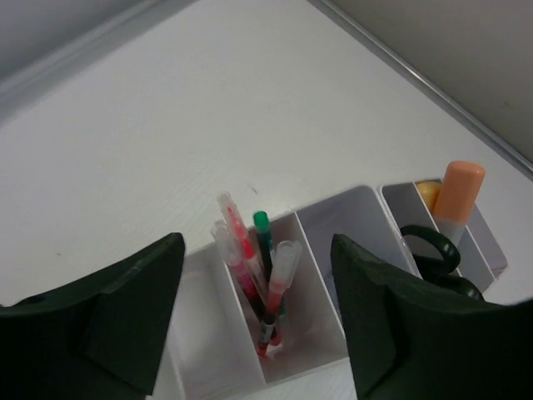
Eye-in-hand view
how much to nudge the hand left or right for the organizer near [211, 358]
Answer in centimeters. left 4.1 cm
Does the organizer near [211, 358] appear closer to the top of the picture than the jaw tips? no
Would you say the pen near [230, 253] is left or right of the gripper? left
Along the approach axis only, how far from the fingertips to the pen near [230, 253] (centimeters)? 2.3 cm
